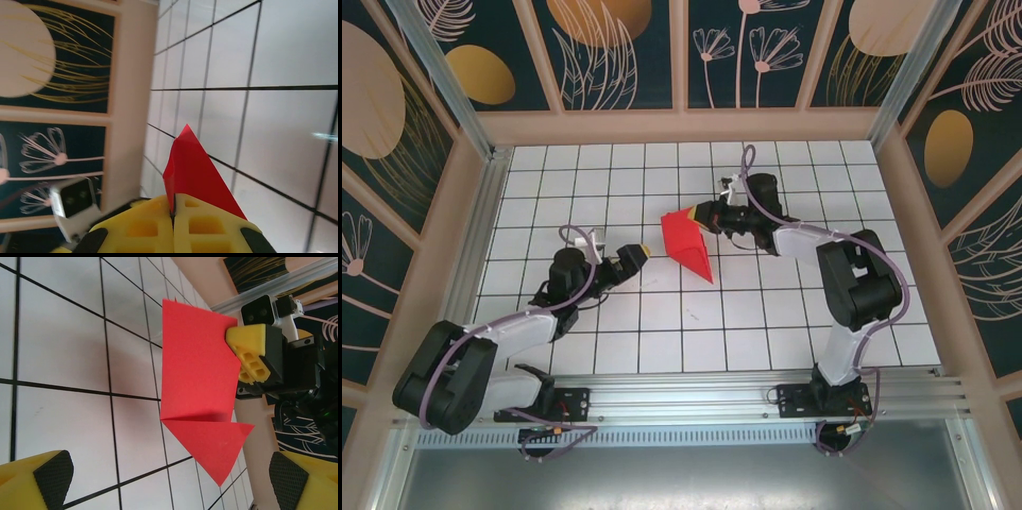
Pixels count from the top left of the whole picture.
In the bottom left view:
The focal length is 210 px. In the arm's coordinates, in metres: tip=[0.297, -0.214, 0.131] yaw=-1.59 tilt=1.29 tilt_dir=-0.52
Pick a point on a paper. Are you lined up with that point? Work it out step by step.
Paper: at (198, 370)
Spot straight below the gripper: (23, 477)
Offset right in the picture ≈ 0.061 m
Offset up in the picture ≈ 0.088 m
Picture right, in the arm's axes = (cos(yaw), sin(yaw)) = (cos(-1.59), sin(-1.59)) = (-0.019, -1.000)
Picture up, in the arm's axes = (-sin(yaw), cos(yaw)) = (1.000, -0.019)
Move = offset right * picture right + offset up * picture up = 0.061 * (-0.019, -1.000) + 0.088 * (1.000, -0.019) = (0.087, -0.063) m
New position = tip + move = (0.297, -0.214) + (0.087, -0.063) = (0.384, -0.277) m
Distance to move = sqrt(0.087^2 + (-0.063)^2) = 0.107 m
Lined up (within 0.02 m)? 0.107 >= 0.02, so no
